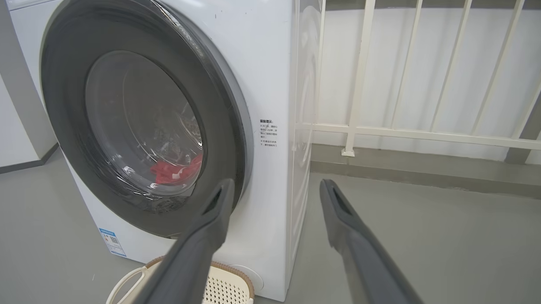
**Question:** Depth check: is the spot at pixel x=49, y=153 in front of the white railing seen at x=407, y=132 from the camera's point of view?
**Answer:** No.

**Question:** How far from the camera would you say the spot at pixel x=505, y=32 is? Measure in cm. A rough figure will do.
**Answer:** 96

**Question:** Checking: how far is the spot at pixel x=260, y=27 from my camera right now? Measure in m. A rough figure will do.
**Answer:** 0.31

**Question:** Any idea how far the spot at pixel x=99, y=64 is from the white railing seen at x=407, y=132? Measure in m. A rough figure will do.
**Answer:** 1.33

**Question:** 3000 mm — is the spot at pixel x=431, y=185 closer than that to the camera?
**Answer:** Yes.

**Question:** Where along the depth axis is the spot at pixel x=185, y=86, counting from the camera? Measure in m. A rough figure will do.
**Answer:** 0.35

